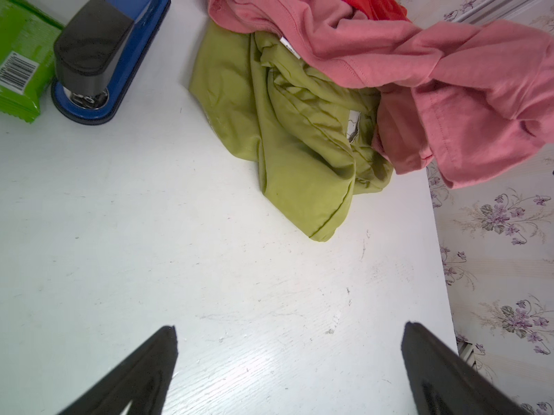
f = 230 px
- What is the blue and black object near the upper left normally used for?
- It is a stapler, normally used for fastening sheets of paper together.
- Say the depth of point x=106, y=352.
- 0.199 m
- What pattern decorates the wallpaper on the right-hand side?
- A purple floral pattern
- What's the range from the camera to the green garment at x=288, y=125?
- 0.266 m
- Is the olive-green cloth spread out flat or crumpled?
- The olive-green cloth is crumpled.
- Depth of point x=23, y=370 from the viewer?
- 0.175 m
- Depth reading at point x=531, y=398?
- 0.517 m
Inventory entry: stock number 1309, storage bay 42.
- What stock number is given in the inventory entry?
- The stock number given is 1309.
